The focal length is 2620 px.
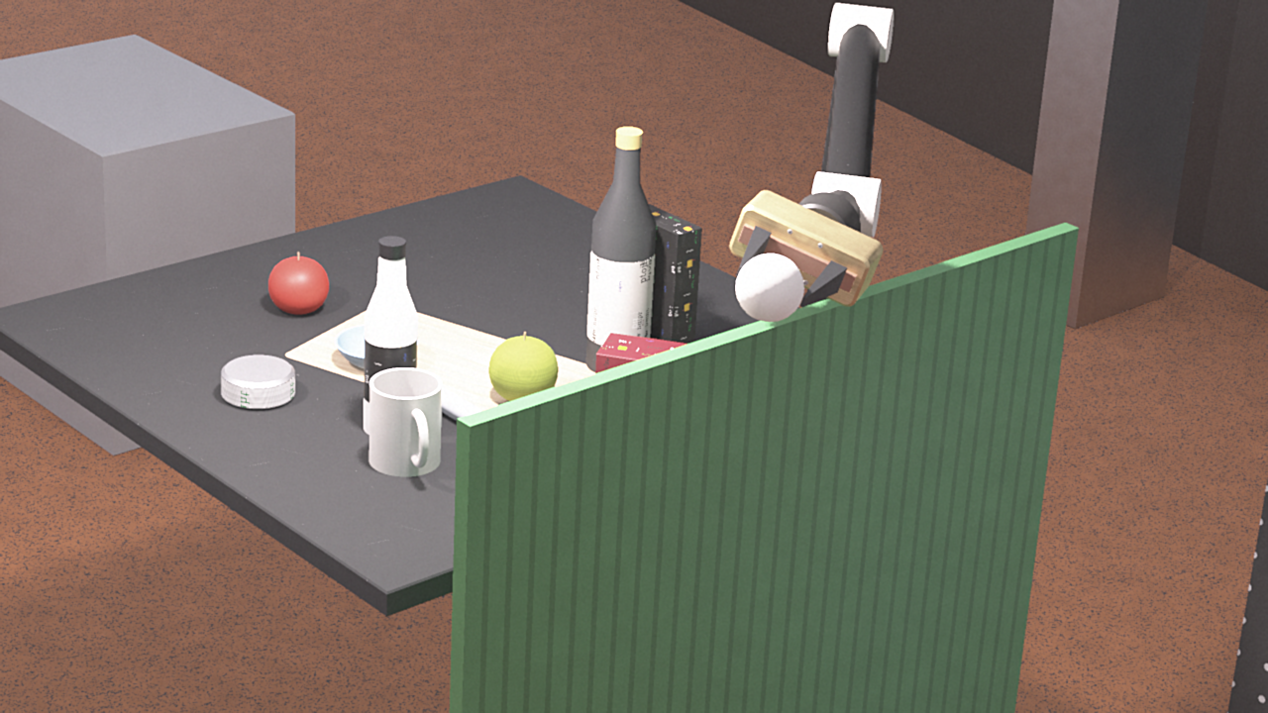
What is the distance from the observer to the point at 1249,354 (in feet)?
17.83

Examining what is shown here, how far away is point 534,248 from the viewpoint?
138.33 inches

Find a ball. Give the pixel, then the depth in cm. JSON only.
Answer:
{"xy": [770, 287], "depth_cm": 253.6}

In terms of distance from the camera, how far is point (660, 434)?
2.64 m

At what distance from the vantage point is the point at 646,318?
3.14 meters

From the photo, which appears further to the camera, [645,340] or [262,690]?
[262,690]

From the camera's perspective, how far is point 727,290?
3415 mm

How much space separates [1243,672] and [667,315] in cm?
134.6

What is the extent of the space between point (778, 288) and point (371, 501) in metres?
0.56

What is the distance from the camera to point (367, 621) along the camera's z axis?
4275mm

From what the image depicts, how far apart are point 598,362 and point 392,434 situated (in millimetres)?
295

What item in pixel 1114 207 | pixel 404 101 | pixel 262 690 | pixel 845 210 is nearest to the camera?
pixel 845 210

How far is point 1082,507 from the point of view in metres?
4.77

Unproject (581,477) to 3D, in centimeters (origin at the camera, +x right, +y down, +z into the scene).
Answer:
(-5.1, 12.0, 258.7)

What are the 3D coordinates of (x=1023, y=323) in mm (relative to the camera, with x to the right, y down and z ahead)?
(446, -38, 2995)

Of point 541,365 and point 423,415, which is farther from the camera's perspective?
point 541,365

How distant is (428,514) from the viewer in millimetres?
2818

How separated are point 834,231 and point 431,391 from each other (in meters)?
0.53

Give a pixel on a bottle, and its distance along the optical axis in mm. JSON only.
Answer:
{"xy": [621, 253], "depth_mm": 3087}
